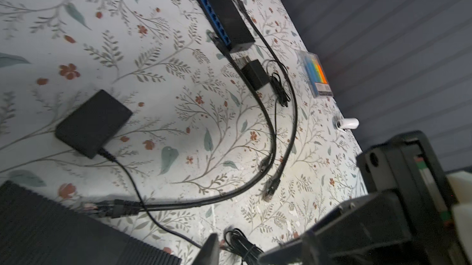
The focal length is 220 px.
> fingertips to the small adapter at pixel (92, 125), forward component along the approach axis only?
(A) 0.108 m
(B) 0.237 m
A
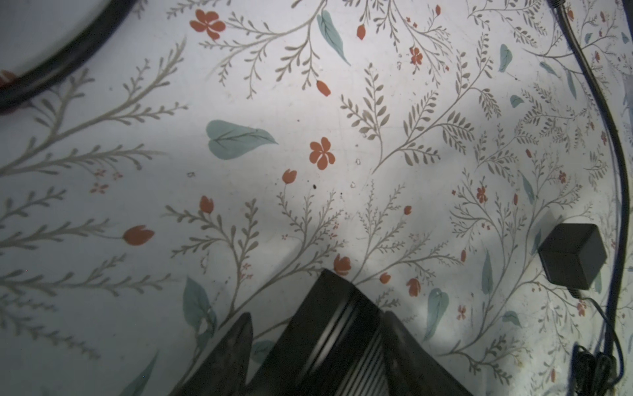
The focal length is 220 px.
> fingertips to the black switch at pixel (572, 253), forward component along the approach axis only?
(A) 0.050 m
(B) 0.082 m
B
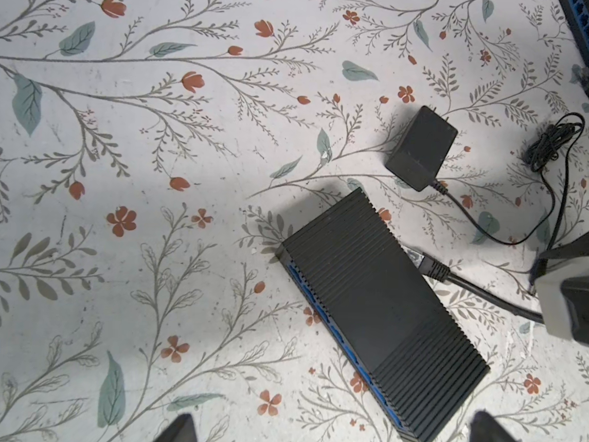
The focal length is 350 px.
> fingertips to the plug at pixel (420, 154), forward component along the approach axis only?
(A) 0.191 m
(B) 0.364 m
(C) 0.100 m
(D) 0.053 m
A
